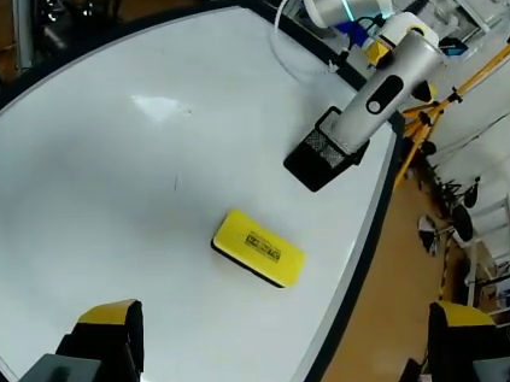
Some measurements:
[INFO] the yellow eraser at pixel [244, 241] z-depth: 27.8 cm
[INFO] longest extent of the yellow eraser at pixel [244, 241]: 10.5 cm
